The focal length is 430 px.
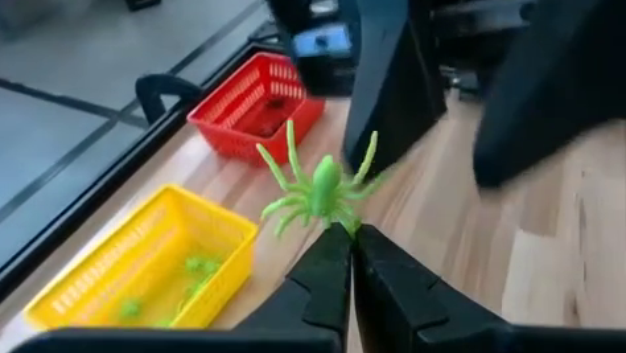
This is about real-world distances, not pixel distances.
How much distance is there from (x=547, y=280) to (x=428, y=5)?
0.975 ft

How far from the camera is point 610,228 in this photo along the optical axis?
38.2 centimetres

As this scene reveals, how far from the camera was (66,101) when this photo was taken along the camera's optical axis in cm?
229.9

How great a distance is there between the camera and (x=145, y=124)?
206.3 cm

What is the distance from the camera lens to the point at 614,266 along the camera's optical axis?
1.166 ft

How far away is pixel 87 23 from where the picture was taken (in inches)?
118.79

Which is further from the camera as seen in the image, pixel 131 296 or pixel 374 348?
pixel 131 296

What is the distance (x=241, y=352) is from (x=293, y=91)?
54.0 cm

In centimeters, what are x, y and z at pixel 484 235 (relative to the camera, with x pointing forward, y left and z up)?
(39.0, -15.6, -5.4)

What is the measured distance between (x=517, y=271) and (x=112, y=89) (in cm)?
241.6

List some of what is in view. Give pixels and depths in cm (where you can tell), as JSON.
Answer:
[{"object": "yellow basket", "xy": [101, 287], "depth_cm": 36.3}, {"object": "light green plastic spider", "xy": [318, 188]}]

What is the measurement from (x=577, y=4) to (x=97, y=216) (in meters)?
0.473

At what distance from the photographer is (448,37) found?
15.2 cm

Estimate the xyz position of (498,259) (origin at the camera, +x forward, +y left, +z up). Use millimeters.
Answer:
(372, -162, -72)

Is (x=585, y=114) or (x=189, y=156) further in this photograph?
(x=189, y=156)

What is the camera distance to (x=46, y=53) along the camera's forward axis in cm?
273.8

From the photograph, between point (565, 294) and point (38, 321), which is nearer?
point (38, 321)

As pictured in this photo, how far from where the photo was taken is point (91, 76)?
247.0 centimetres
